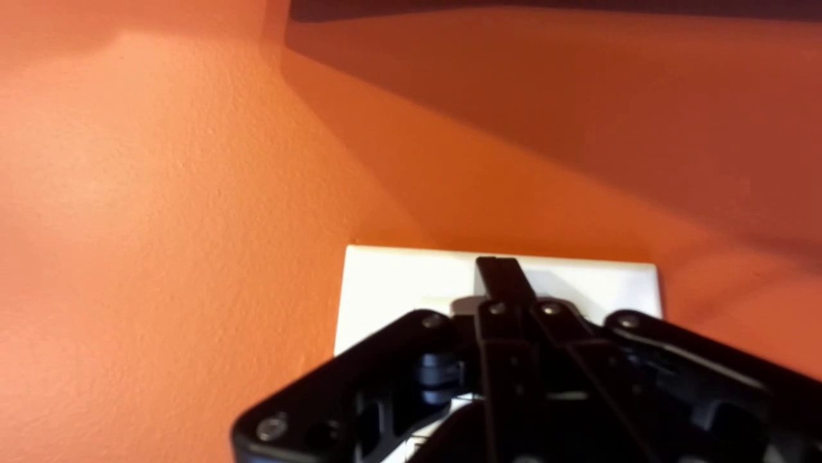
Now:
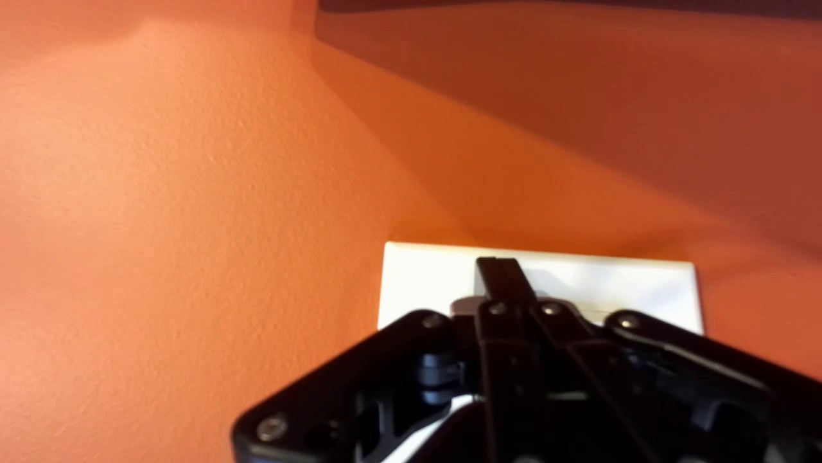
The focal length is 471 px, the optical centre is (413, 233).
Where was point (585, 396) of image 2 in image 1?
on the gripper
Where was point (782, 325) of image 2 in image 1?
[745, 326]
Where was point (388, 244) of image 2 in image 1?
[349, 248]
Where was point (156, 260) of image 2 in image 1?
[123, 264]
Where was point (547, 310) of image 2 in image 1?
on the gripper
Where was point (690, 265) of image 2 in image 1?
[652, 266]
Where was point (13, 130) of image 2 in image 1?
out of view
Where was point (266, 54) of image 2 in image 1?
[237, 63]
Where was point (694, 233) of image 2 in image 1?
[657, 234]
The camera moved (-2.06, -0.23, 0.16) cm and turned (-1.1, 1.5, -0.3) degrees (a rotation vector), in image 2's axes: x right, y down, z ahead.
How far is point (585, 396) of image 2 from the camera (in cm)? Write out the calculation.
Same point in image 1: it moves with the camera, so can't triangulate
Depth by eye ≈ 9.5 cm
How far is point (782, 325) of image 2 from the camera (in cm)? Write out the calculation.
Same point in image 1: (745, 326)
Lens distortion: small
Corrected for the turn = (745, 326) rotated by (1.1, -1.5, 0.3) degrees = (725, 317)
Disparity in x = 725 - 782 = -57 px
Pixels from centre = 725 - 413 = 312 px
Depth = (focal length × move right - pixels from centre × move ahead) / disparity = (471 × (-2.06) - 312 × 0.16) / (-57) = (-970.26 - 49.92) / (-57) = -1020.18 / (-57) = 17.9 cm
